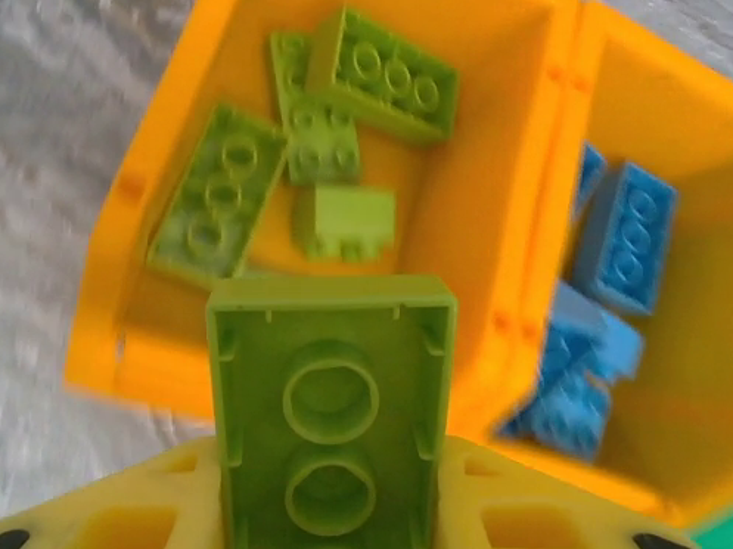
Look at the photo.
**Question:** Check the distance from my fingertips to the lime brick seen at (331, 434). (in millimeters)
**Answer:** About 22 millimeters.

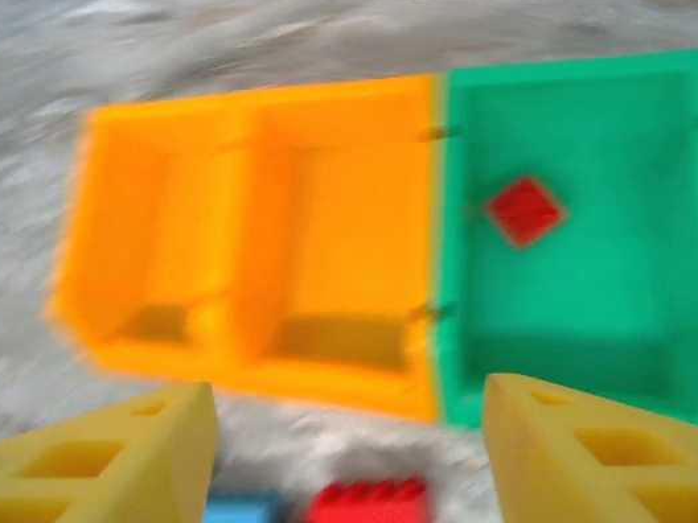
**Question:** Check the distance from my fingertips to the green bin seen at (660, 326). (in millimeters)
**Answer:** About 240 millimeters.

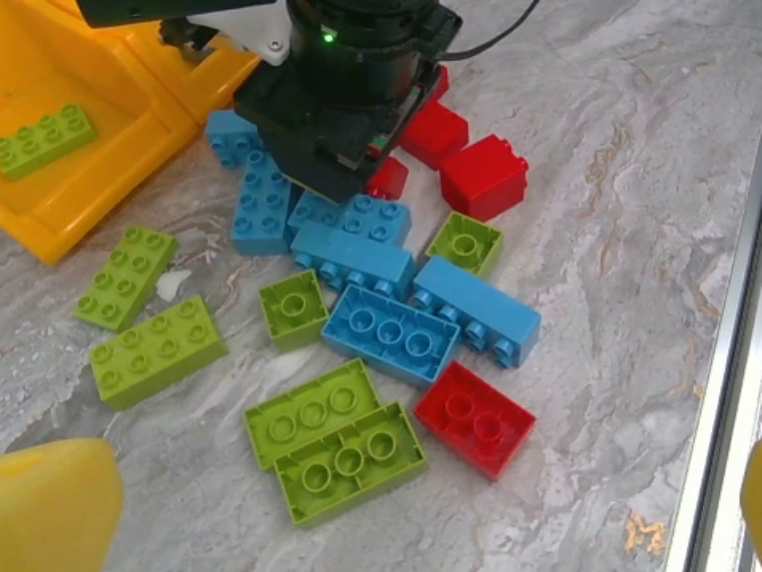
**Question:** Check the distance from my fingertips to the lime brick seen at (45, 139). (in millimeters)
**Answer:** About 425 millimeters.

